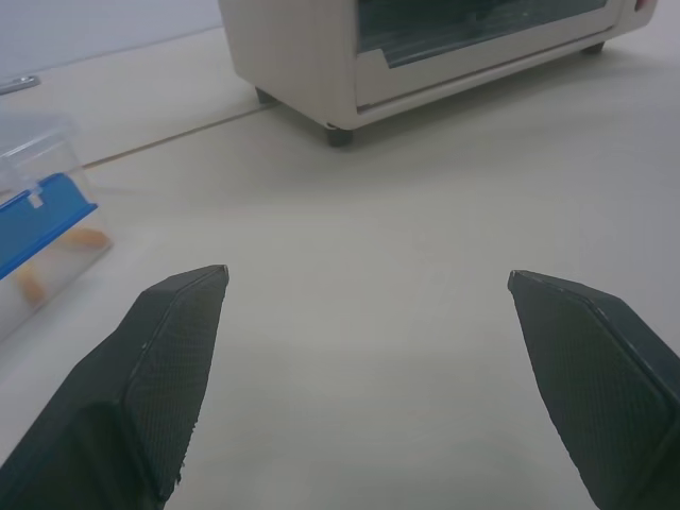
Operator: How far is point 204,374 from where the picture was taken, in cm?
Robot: 8.6 cm
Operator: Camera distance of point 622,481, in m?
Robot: 0.064 m
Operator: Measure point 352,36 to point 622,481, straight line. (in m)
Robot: 0.208 m
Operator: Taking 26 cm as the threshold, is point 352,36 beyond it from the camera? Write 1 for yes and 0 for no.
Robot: 0
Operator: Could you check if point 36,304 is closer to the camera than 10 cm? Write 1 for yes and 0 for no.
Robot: 0
